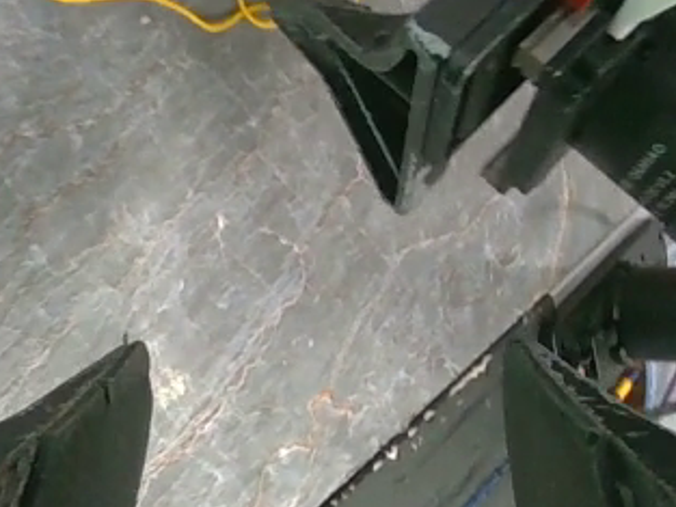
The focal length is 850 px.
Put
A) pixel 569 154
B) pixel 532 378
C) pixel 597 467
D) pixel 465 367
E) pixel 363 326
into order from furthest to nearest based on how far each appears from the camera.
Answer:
pixel 569 154 > pixel 465 367 > pixel 363 326 > pixel 532 378 > pixel 597 467

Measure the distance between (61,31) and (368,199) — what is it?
155 millimetres

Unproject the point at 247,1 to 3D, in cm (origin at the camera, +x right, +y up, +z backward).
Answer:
(-3.4, 9.4, -31.3)

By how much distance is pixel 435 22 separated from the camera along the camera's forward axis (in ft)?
0.545

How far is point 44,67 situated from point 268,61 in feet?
0.315

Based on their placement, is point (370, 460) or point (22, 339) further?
point (370, 460)

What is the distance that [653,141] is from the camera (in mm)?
193

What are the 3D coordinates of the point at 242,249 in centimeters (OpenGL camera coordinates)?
(-3.5, 0.2, -30.9)

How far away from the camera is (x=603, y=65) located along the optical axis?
174 mm

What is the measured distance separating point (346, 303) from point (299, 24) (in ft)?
0.453

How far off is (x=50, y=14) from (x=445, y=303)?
234mm

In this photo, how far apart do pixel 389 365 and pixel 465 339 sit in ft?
0.213

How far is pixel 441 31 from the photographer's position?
0.543 feet

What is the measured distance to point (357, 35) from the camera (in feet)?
0.717

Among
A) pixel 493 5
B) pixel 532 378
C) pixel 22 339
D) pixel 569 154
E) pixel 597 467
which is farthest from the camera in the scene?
pixel 569 154

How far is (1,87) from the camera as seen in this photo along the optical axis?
237mm

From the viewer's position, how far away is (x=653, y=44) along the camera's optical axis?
0.614 feet

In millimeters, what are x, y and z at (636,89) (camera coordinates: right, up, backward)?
(67, 37, -191)

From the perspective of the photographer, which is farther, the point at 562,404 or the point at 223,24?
the point at 223,24

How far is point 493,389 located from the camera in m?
0.444

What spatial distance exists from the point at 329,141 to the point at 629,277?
27.5cm

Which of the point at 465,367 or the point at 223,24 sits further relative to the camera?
the point at 465,367

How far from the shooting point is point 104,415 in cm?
11.9
